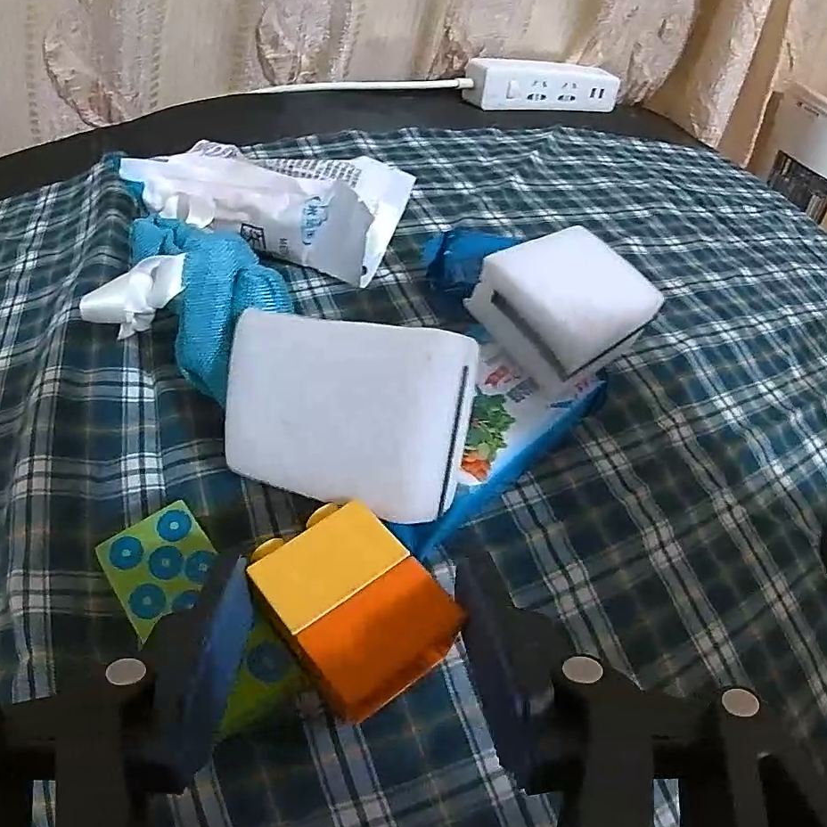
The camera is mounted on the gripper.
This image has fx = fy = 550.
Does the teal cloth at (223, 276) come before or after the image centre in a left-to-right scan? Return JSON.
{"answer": "before"}
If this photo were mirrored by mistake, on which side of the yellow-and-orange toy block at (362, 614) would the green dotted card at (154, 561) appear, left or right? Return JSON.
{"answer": "right"}
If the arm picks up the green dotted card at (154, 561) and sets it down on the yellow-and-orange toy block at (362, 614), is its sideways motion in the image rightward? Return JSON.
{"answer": "yes"}
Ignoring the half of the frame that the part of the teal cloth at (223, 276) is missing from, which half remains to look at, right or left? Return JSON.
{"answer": "left"}
